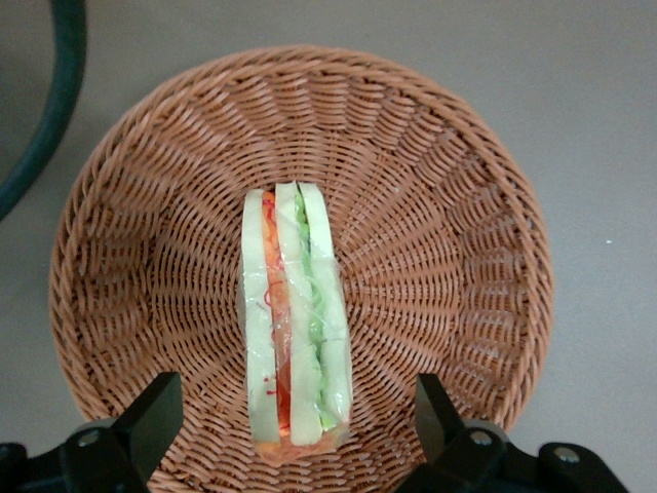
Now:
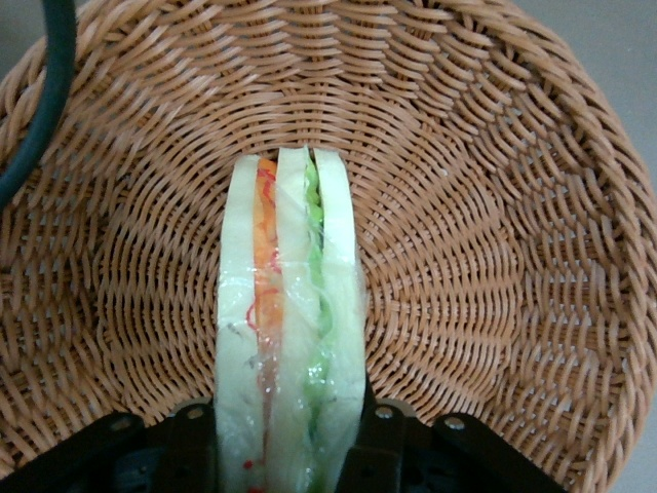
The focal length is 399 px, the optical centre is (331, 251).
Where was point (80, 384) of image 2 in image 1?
[144, 361]
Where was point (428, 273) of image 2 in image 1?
[389, 264]
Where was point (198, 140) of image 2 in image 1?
[216, 180]
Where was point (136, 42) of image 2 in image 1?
[173, 122]
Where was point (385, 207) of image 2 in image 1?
[354, 219]
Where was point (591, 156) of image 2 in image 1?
[490, 175]
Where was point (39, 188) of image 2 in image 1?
[112, 224]
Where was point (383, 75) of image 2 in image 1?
[346, 124]
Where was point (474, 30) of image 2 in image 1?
[401, 95]
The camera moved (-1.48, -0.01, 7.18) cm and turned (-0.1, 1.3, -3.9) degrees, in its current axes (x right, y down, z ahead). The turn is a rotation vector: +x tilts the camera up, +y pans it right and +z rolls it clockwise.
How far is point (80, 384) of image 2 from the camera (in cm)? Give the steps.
Match in image 1: (144, 361)
Lens distortion: small
Without the rotation = (144, 361) rotated by (0.1, -1.3, 3.9) degrees = (126, 348)
Shift in x = 126 − 80 = 46 px
Pixels from centre = 126 − 331 = -205 px
Depth = (focal length × move right − pixels from centre × move ahead) / shift = (399 × (-1.48) − (-205) × 7.18) / 46 = (-590.52 − (-1471.9)) / 46 = 881.38 / 46 = 19.2 cm
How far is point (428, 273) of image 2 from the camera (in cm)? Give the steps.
Match in image 1: (389, 264)
Lens distortion: small
Without the rotation = (389, 264) rotated by (0.1, -1.3, 3.9) degrees = (379, 267)
Shift in x = 379 − 428 = -49 px
Pixels from centre = 379 − 331 = 48 px
Depth = (focal length × move right − pixels from centre × move ahead) / shift = (399 × (-1.48) − 48 × 7.18) / (-49) = (-590.52 − 344.64) / (-49) = -935.16 / (-49) = 19.1 cm
